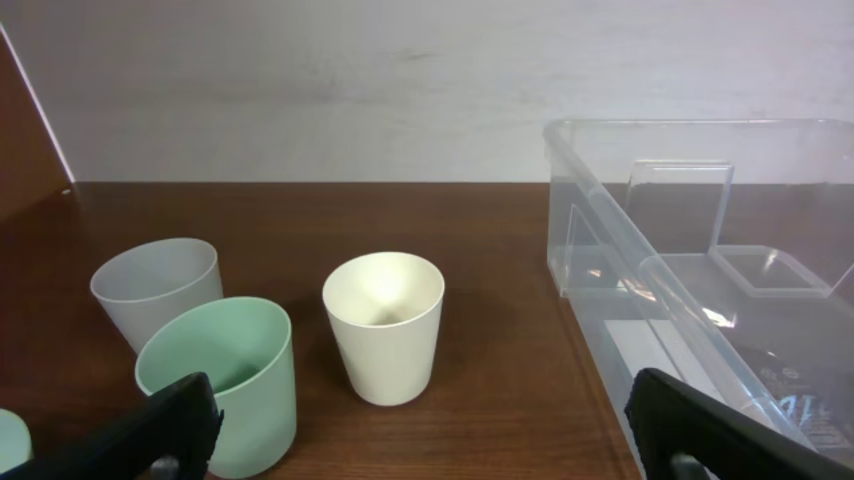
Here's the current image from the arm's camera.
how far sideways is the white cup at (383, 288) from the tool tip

0.032 metres left

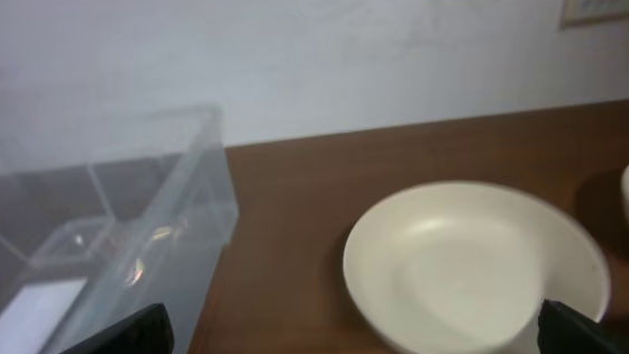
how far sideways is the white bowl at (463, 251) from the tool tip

0.117 metres right

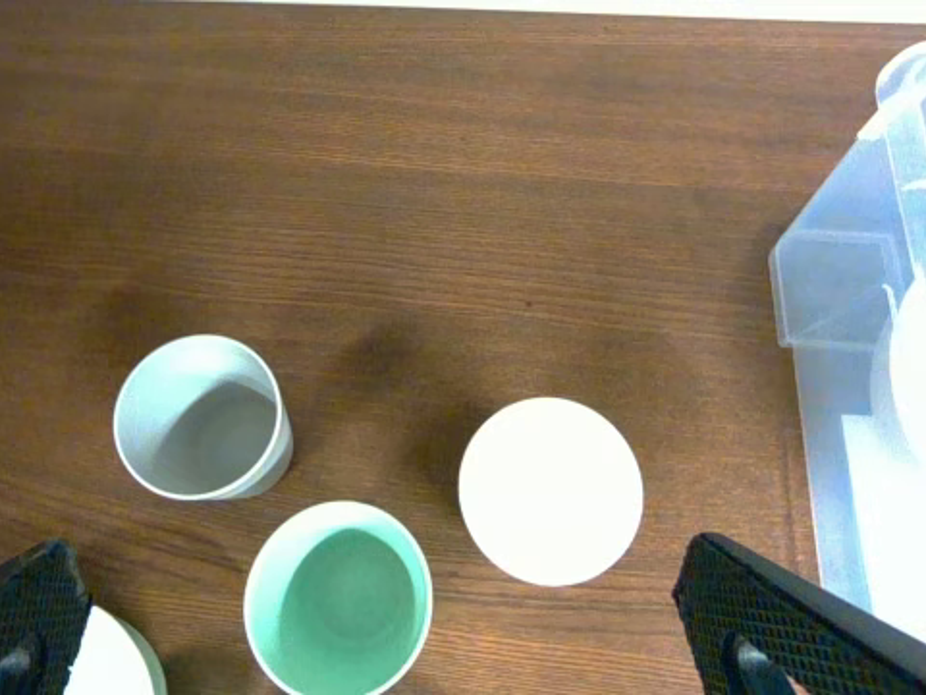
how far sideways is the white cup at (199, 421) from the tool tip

0.108 metres left

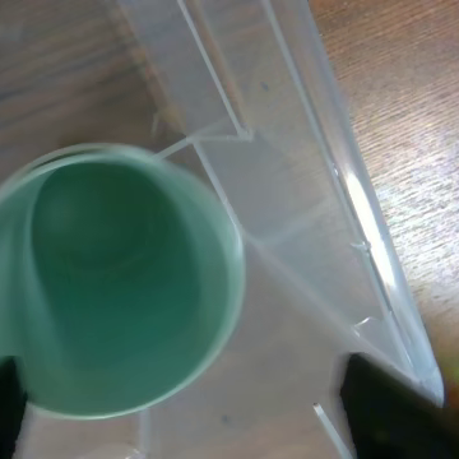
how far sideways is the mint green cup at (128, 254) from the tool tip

0.030 metres left

